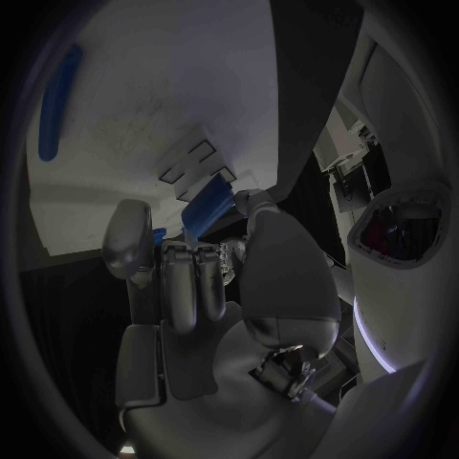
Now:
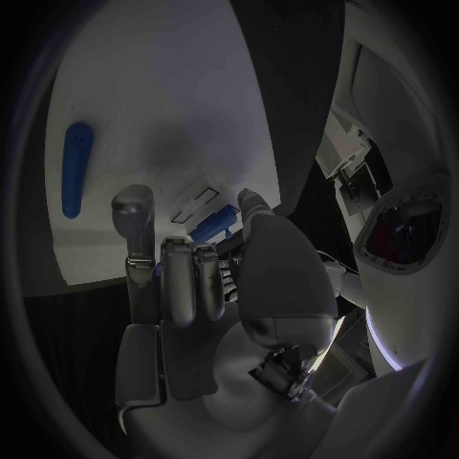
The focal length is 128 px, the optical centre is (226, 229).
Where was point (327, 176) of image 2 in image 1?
[323, 170]
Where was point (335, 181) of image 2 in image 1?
[329, 176]
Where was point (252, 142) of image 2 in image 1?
[257, 100]
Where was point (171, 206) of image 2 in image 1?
[160, 161]
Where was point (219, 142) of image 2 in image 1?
[221, 89]
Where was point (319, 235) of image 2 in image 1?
[309, 226]
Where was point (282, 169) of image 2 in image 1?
[283, 144]
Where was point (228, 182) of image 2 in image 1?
[225, 143]
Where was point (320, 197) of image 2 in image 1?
[314, 189]
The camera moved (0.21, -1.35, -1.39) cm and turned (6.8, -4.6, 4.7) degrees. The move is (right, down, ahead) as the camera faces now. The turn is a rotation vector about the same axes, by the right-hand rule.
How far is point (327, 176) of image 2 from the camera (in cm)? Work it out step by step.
Match in image 1: (323, 170)
Lens distortion: too large to triangulate
Depth ≈ 94.6 cm
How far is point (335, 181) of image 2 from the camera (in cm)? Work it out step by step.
Match in image 1: (329, 176)
Lens distortion: too large to triangulate
Depth ≈ 117.1 cm
